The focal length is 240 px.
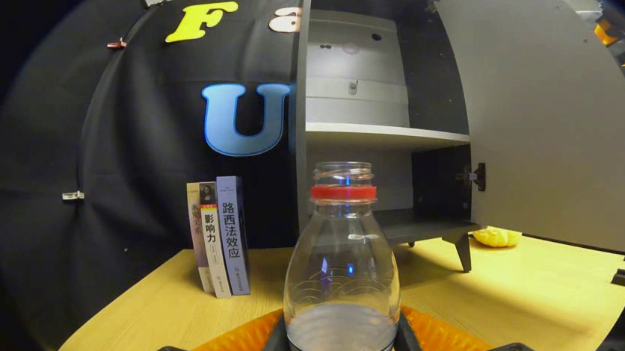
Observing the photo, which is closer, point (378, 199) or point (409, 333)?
point (409, 333)

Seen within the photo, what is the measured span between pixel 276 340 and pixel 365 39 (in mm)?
865

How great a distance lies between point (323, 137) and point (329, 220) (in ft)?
1.07

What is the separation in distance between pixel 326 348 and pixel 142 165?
0.86 metres

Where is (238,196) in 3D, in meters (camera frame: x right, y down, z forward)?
(-0.144, 0.043, 0.447)

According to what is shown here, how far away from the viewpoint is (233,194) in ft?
1.32

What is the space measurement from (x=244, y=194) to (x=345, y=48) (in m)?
0.61

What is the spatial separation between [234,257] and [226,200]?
126 millimetres

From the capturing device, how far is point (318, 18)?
65.2 centimetres

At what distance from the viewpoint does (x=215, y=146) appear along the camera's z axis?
73.3 centimetres

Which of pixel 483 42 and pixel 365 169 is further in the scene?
pixel 483 42

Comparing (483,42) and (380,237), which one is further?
(483,42)

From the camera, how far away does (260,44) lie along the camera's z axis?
785 mm

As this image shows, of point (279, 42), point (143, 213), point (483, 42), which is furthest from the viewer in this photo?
point (279, 42)

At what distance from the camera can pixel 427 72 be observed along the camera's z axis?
552 mm

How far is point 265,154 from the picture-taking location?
760 mm

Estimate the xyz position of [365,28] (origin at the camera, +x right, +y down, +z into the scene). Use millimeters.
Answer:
(161, -590, 674)

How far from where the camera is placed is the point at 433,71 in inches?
20.54

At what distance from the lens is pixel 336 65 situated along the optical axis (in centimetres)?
64.6

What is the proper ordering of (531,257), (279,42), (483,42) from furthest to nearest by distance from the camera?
1. (279,42)
2. (531,257)
3. (483,42)

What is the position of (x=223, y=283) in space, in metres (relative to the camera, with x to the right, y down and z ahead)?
(-0.177, 0.228, 0.393)

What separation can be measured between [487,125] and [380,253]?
0.43m

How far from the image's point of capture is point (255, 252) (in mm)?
701
